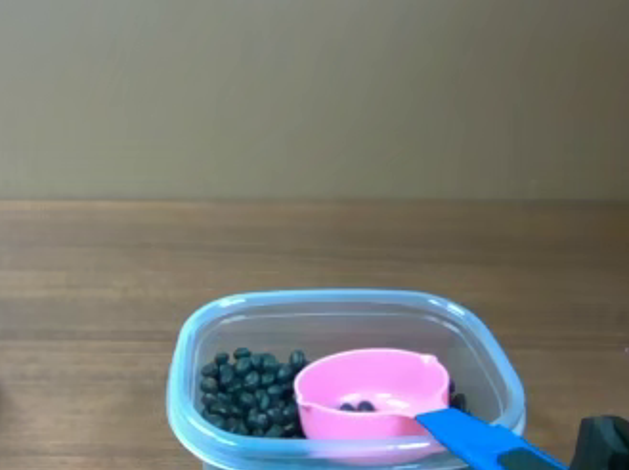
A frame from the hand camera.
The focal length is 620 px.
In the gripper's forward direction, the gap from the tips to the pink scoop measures 189 millimeters.
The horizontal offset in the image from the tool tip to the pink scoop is 55 millimeters to the right.
